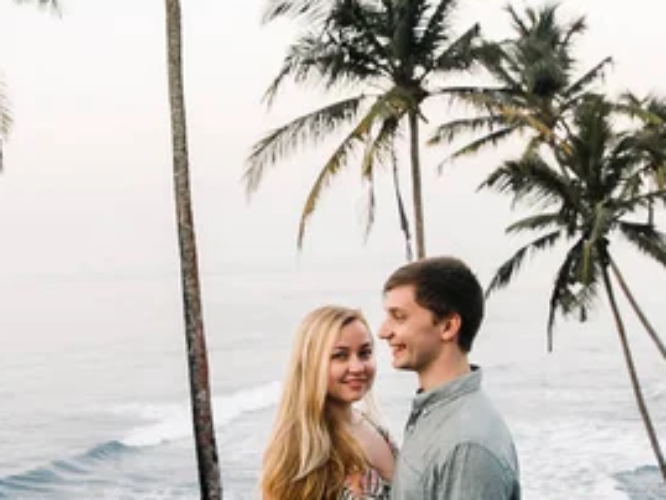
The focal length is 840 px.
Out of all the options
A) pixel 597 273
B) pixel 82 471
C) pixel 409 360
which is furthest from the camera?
pixel 82 471

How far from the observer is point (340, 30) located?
48.2ft

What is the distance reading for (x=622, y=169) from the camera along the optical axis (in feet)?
59.2

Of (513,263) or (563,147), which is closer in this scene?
(563,147)

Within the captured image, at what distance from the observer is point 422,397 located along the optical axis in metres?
2.47

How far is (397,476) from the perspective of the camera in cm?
241

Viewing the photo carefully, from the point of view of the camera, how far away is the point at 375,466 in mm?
2651

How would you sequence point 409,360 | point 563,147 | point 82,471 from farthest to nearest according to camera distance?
point 82,471 > point 563,147 > point 409,360

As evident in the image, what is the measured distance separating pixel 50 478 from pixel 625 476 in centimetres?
1868

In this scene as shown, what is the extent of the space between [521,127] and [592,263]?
304 centimetres

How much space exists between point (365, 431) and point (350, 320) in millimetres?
393

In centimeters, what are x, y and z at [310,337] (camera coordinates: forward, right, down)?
(258, -7, 27)

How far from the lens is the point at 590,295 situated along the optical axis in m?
19.6

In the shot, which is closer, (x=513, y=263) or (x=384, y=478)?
(x=384, y=478)

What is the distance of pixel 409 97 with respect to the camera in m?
14.4

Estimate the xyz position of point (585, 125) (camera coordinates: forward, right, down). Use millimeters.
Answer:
(17967, 4862, -2420)

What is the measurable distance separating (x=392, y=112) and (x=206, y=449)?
6.53m

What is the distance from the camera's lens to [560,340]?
6714cm

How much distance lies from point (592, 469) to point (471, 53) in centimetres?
1849

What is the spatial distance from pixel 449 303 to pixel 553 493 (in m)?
24.3

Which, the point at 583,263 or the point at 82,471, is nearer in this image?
the point at 583,263

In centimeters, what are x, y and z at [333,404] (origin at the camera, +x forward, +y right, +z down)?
(265, 0, 49)

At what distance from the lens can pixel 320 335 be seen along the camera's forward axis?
257 cm
